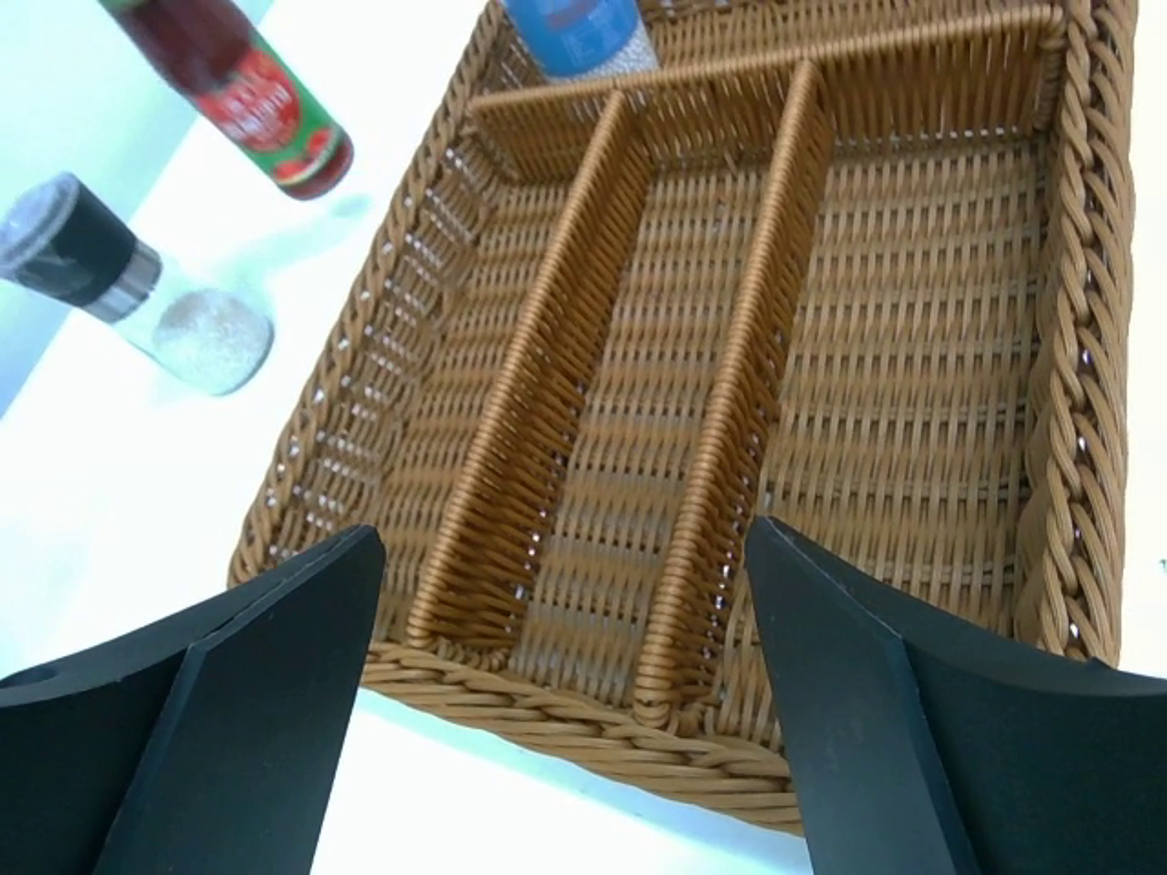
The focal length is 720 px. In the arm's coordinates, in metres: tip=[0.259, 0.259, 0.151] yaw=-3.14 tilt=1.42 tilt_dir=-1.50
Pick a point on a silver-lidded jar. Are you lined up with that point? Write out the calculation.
Silver-lidded jar: at (66, 247)
Spot straight below the gripper: (670, 622)
Gap right in the picture: about -0.273 m
Gap up in the picture: about 0.205 m
Picture right, in the arm's axes = (cos(yaw), sin(yaw)) = (cos(-3.14), sin(-3.14)) = (-1.000, -0.002)
Picture up, in the arm's axes = (-sin(yaw), cos(yaw)) = (0.002, -1.000)
Move = gap right * picture right + gap up * picture up = -0.273 * (-1.000, -0.002) + 0.205 * (0.002, -1.000) = (0.273, -0.204) m
Goal = tip + move = (0.259, 0.259) + (0.273, -0.204) = (0.532, 0.055) m
Distance to move = sqrt(0.273^2 + (-0.204)^2) = 0.341 m
Lined up (within 0.02 m)? 0.341 >= 0.02, so no
